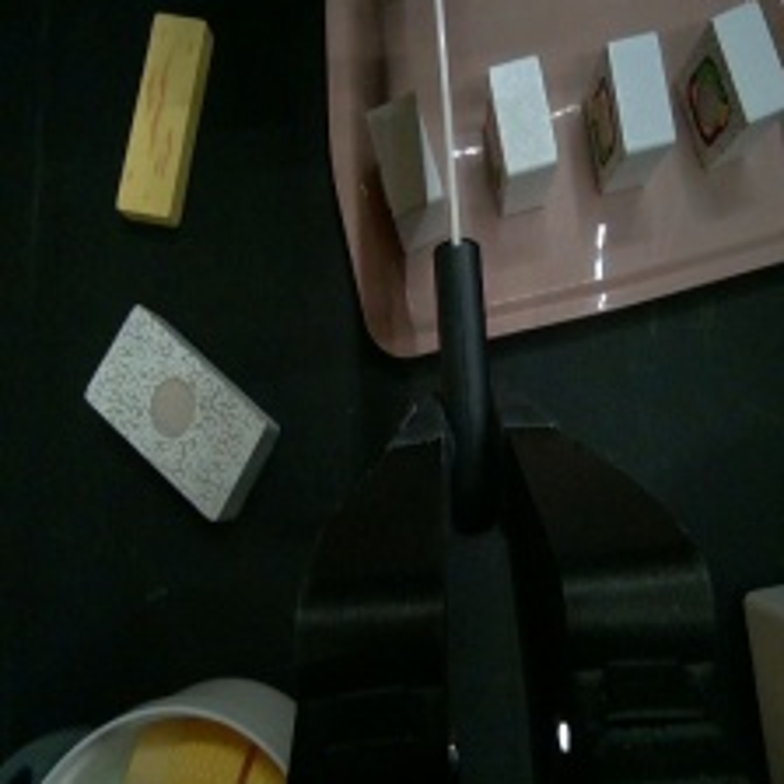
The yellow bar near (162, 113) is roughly 2.8 cm across.
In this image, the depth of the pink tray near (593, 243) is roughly 24.6 cm.
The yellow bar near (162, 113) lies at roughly 25.4 cm from the camera.
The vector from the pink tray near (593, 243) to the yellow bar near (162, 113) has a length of 20.4 cm.
